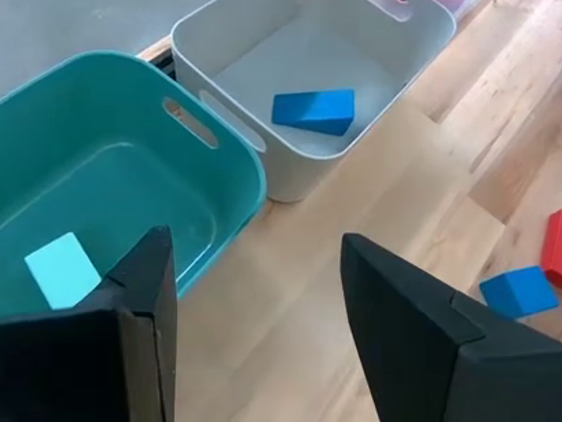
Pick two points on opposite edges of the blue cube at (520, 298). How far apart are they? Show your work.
True size ≈ 2.9 cm
Edge pixels: (512, 271), (525, 315)
Size in the image = √((525 - 512)² + (315 - 271)²) = 46 px
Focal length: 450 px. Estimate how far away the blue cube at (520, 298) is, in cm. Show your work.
Distance = focal length × true size / size in the image = 450 × 2.9 / 46 = 28.4 cm
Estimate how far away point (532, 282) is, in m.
0.302
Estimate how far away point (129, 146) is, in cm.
32.6
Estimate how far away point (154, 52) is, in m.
0.365
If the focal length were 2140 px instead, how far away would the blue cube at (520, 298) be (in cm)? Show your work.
Distance = focal length × true size / size in the image = 2140 × 2.9 / 46 = 134.9 cm
